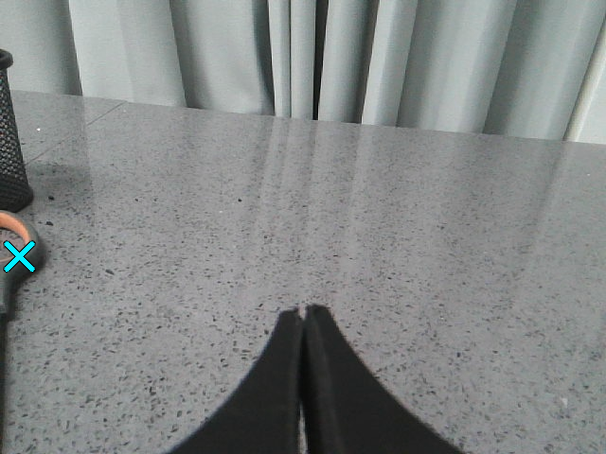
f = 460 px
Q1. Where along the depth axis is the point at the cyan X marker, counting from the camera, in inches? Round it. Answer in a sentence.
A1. In camera coordinates, the point at the cyan X marker has a depth of 10 in.

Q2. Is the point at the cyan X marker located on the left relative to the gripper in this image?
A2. yes

